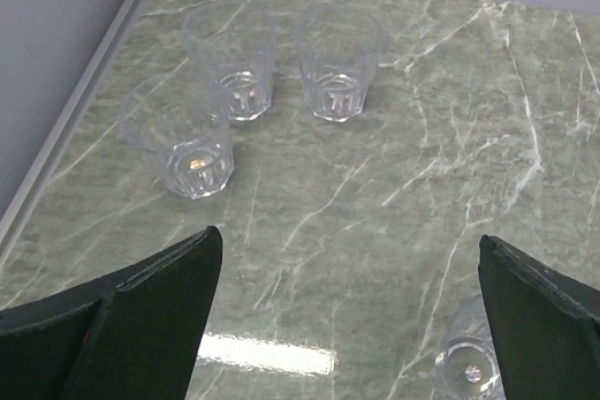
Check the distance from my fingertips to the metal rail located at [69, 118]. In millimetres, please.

The fingertips are 447 millimeters from the metal rail located at [69, 118].

